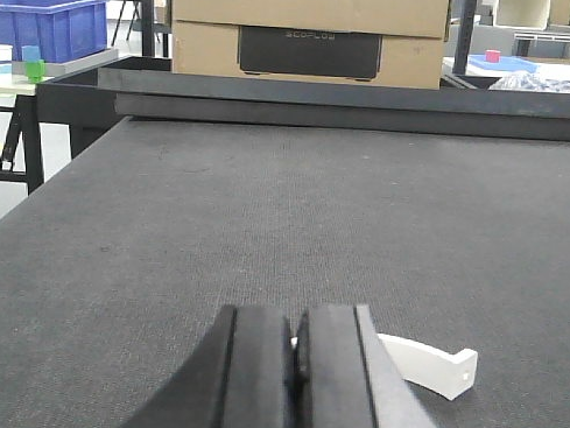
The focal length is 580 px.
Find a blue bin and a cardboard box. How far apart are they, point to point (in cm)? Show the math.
Blue bin: pixel (12, 23), depth ≈ 147.0 cm
Cardboard box: pixel (309, 13), depth ≈ 95.2 cm
Gap across the image ≈ 74.1 cm
Depth gap = 147.0 - 95.2 = 51.8 cm
Straight-line distance = √(gap across the image² + depth gap²) = √(74.1² + 51.8²) = 90.4 cm
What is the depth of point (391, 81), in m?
0.984
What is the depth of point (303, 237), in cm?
55.7
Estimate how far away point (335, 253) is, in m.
0.528
